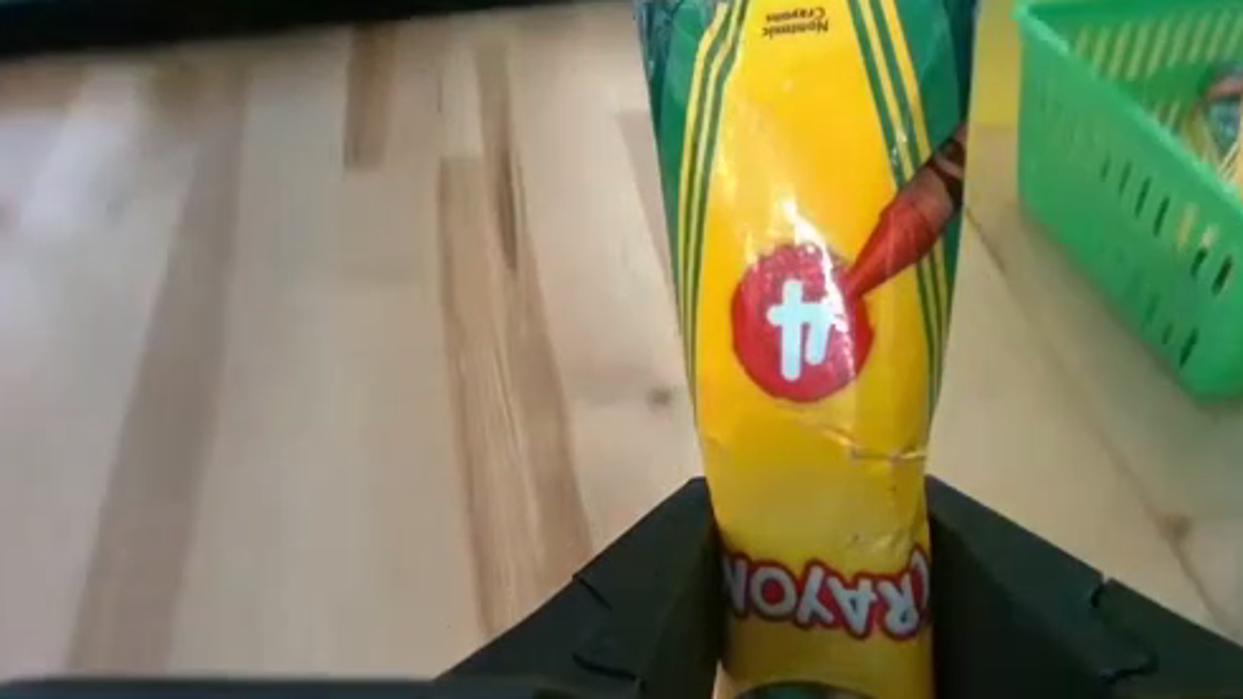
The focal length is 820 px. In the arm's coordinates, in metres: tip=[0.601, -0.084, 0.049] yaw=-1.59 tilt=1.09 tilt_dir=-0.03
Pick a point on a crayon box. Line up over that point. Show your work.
Crayon box: at (816, 333)
Where the gripper would land: (817, 505)
Gap right in the picture ≈ -0.003 m
Gap up in the picture ≈ -0.003 m
Picture right, in the arm's axes = (cos(yaw), sin(yaw)) = (cos(-1.59), sin(-1.59)) = (-0.019, -1.000)
Picture up, in the arm's axes = (-sin(yaw), cos(yaw)) = (1.000, -0.019)
Move = gap right * picture right + gap up * picture up = -0.003 * (-0.019, -1.000) + (-0.003) * (1.000, -0.019) = (-0.003, 0.003) m
New position = tip + move = (0.601, -0.084) + (-0.003, 0.003) = (0.598, -0.081) m
Distance to move = sqrt((-0.003)^2 + 0.003^2) = 0.004 m
Lined up before moving (within 0.02 m)? 0.004 < 0.02, so yes
